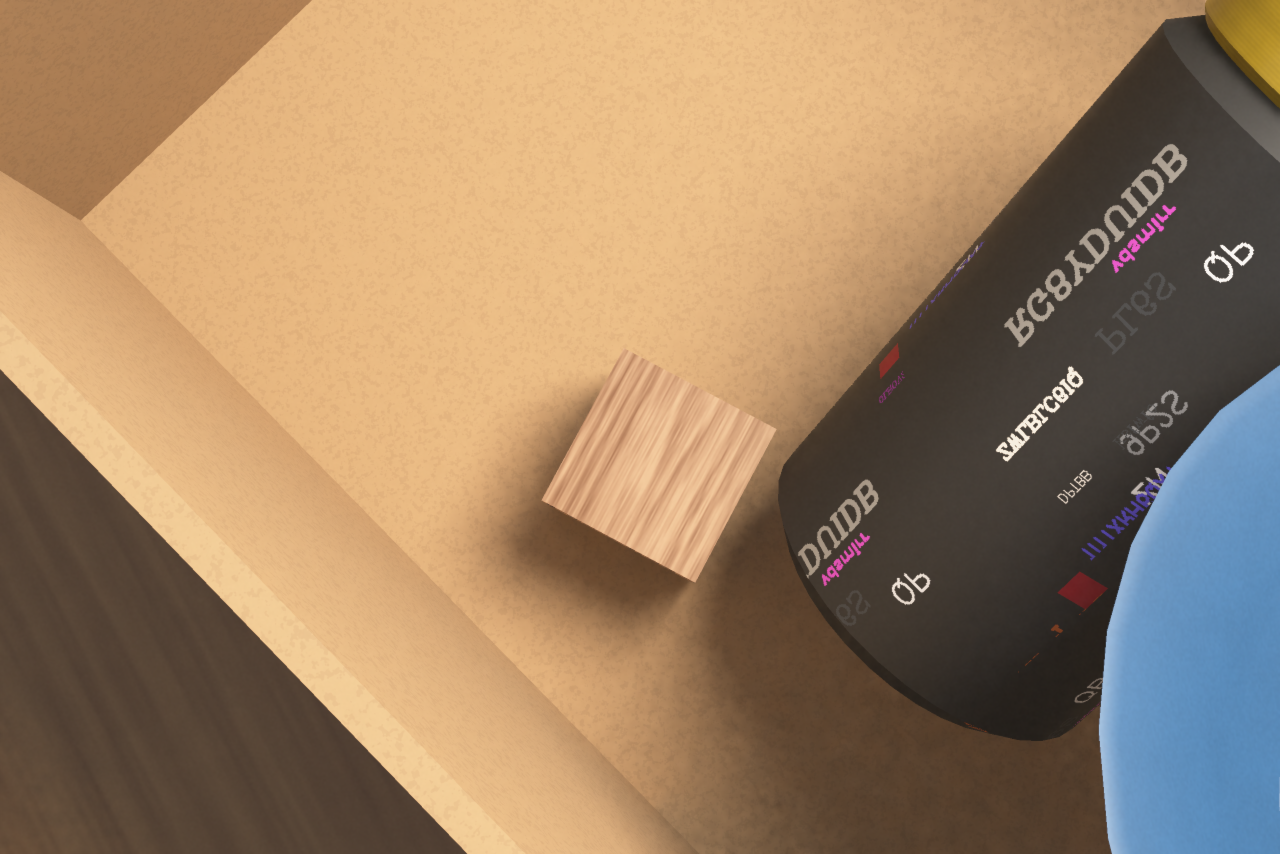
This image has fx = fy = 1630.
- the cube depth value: 35.0 centimeters
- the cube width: 3.7 centimeters
